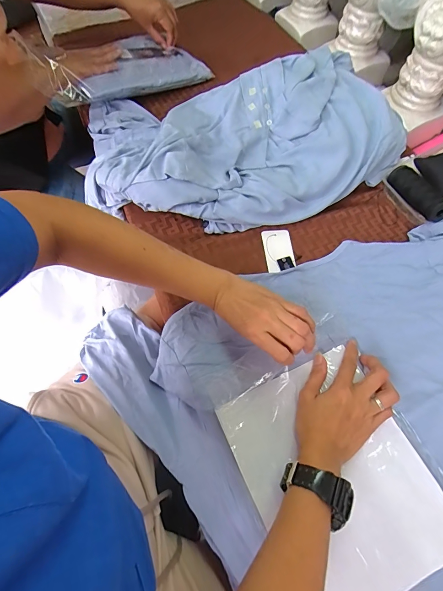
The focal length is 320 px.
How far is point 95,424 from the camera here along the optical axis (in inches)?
17.97

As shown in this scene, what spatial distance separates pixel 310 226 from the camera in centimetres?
53.8

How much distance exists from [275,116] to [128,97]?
0.959 ft

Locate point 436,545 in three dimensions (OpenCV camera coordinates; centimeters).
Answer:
(23.8, 27.7, 35.4)

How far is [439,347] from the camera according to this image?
45.1 cm

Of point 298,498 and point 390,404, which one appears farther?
point 390,404

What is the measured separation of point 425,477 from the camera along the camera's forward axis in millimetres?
382

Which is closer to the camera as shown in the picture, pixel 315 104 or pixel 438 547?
pixel 438 547

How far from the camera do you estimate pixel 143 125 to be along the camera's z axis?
59.7 centimetres

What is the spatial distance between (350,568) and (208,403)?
0.23m

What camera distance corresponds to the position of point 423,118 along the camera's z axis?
0.68 m

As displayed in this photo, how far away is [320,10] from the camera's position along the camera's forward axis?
81.9cm

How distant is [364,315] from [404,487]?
0.717 ft

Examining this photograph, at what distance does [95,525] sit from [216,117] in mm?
628

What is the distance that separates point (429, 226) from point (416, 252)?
49mm

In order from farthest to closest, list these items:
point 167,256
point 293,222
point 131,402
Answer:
1. point 293,222
2. point 131,402
3. point 167,256

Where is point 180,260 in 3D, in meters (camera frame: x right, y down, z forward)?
(-0.050, -0.042, 0.390)

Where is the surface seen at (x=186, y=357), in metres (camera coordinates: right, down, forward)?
(-0.049, 0.087, 0.454)

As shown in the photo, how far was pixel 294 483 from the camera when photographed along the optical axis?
335 millimetres

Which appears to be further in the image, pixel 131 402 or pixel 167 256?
pixel 131 402

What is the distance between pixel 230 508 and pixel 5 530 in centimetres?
27.5

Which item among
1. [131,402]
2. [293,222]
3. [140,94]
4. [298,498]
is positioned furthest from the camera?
[140,94]

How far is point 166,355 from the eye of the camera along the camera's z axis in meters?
0.48
